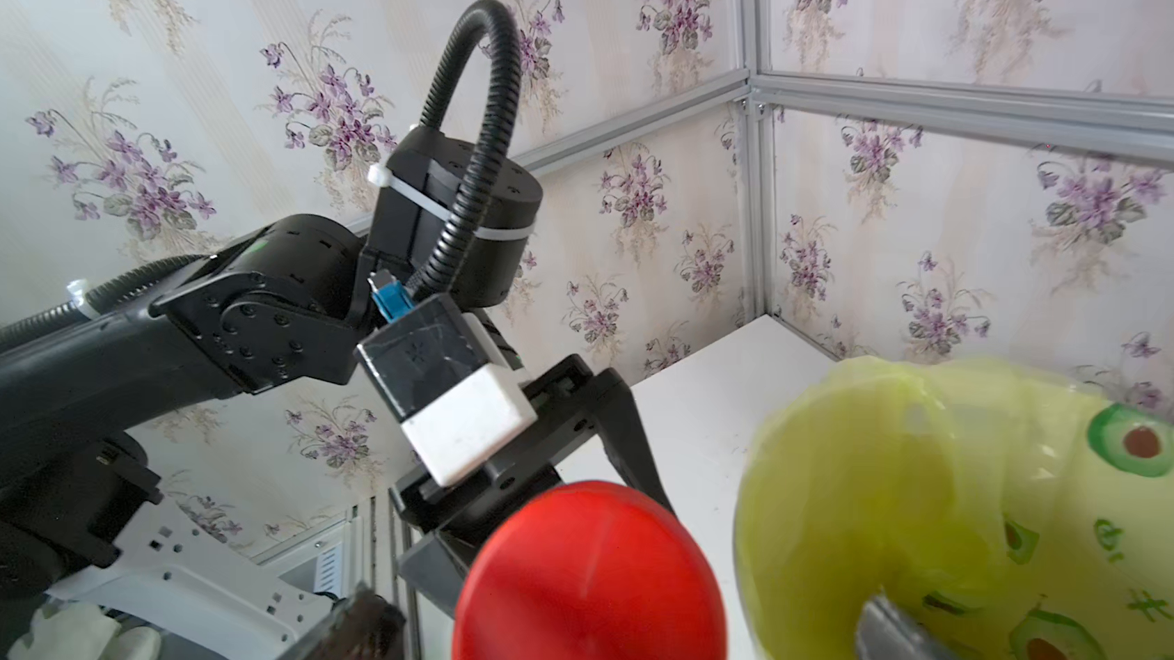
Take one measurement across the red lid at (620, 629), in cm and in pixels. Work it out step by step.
Physical size ≈ 6.1 cm
Edge pixels: (454, 629), (725, 629)
Apparent size = 725 − 454 = 271 px
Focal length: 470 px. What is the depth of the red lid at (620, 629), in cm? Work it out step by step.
Distance = focal length × physical size / apparent size = 470 × 6.1 / 271 = 10.6 cm
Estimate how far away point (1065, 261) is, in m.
0.466
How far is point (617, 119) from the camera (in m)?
0.661
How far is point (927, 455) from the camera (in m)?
0.333
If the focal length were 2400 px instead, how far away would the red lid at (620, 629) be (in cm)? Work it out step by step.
Distance = focal length × physical size / apparent size = 2400 × 6.1 / 271 = 54.0 cm
